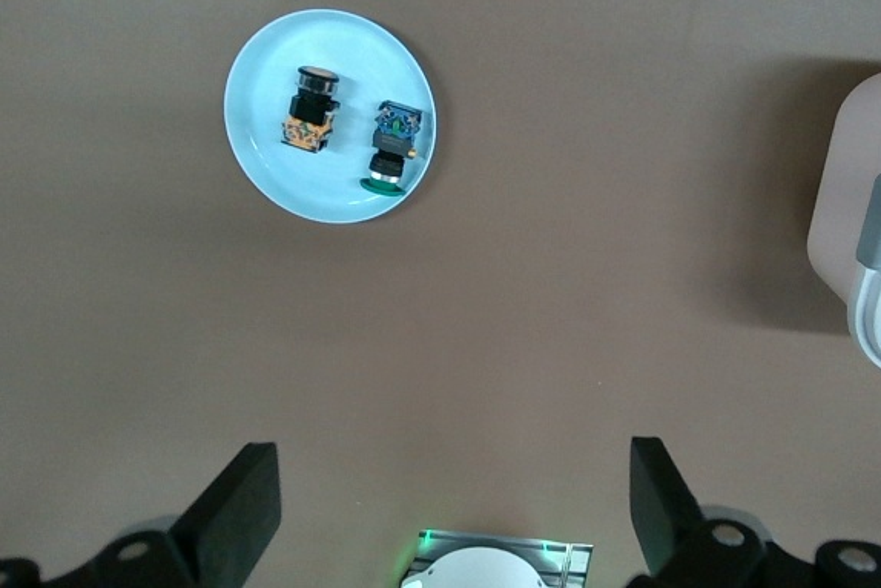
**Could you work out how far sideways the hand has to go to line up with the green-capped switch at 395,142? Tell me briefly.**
Looks like 0.076m left.

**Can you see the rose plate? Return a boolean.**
False

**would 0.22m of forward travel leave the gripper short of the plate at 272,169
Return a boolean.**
True

